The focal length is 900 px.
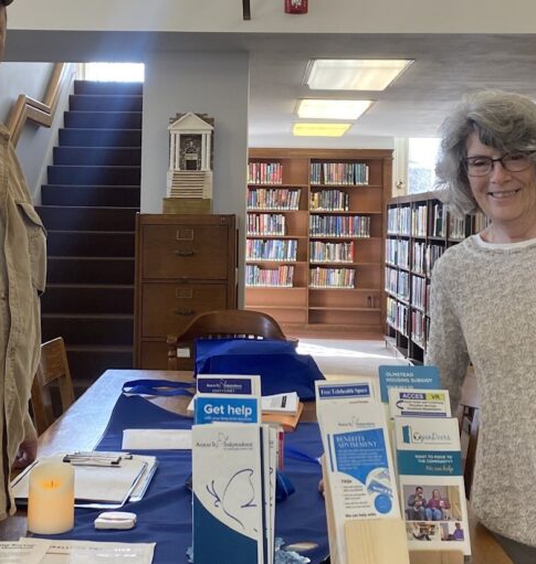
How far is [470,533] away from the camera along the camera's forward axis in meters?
1.43

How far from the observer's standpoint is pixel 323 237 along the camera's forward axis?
11275 mm

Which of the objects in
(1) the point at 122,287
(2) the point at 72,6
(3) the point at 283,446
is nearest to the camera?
(3) the point at 283,446

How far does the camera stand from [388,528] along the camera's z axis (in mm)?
1126

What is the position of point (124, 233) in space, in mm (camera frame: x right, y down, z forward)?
(-1070, -358, 6706)

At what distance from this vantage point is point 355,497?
3.75 feet

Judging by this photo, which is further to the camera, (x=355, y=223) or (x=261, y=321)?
(x=355, y=223)

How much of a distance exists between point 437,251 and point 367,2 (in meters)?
3.41

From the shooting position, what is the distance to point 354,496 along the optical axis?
1.14 metres

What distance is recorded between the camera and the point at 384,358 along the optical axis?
357 inches

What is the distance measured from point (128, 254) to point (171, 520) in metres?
5.34

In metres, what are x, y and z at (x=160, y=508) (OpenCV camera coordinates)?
(-0.18, 0.39, 1.53)

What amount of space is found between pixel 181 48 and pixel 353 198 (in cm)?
652

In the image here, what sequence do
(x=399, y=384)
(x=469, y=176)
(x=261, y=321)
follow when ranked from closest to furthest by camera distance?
(x=399, y=384) → (x=469, y=176) → (x=261, y=321)

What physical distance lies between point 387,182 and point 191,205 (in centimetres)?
656

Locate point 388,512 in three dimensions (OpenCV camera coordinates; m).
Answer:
(0.15, 0.29, 1.14)

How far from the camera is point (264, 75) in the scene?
6154 mm

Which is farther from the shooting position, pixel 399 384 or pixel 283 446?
pixel 283 446

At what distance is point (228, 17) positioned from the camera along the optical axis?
4667 mm

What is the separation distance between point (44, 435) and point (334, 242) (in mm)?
9361

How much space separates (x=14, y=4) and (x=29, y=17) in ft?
0.35

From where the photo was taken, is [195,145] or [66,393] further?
[195,145]

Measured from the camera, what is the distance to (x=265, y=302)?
11.2 m
